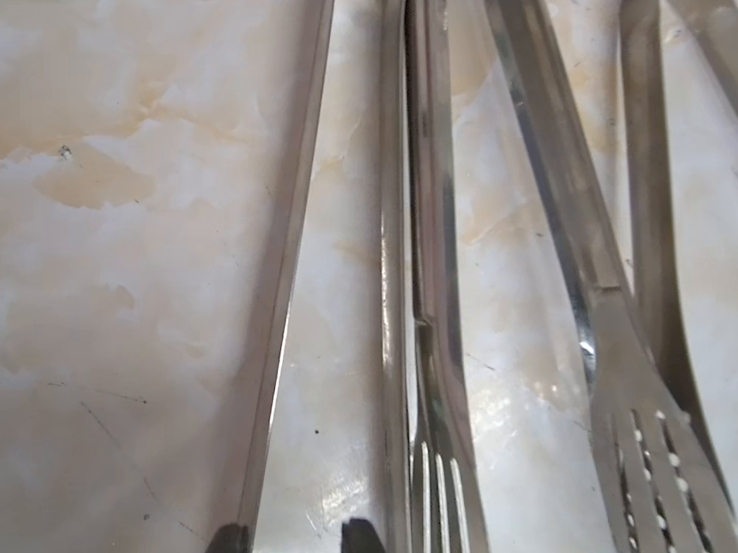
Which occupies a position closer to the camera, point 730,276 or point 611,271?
point 611,271

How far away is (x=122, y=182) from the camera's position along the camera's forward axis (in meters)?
0.127

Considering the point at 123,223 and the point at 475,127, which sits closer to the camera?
the point at 123,223

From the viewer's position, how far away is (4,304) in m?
0.116

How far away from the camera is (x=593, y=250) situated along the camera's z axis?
158 millimetres

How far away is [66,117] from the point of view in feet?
0.401

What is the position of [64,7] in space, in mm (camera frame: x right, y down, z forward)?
(-82, -68, 123)

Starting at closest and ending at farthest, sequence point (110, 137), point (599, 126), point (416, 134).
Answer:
point (110, 137) → point (416, 134) → point (599, 126)

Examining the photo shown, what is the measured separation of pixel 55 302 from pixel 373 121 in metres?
0.100

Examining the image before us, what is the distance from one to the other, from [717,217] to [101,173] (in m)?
0.195

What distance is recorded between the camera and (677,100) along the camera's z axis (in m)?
0.183

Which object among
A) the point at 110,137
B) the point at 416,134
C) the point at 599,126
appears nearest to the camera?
the point at 110,137

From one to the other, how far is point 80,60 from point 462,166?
11.2 centimetres

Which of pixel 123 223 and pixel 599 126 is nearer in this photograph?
pixel 123 223

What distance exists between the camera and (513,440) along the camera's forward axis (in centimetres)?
16.1

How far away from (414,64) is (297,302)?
0.238 ft

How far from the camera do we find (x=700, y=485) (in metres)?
0.142

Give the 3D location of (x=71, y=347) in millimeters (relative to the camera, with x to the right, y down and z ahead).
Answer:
(-78, 17, 122)

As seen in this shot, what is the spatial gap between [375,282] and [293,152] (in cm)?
4.2

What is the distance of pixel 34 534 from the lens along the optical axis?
0.118 m

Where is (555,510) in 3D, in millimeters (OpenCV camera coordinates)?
(55, 66, 164)

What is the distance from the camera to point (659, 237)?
6.73 inches

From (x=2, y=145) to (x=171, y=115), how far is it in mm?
44
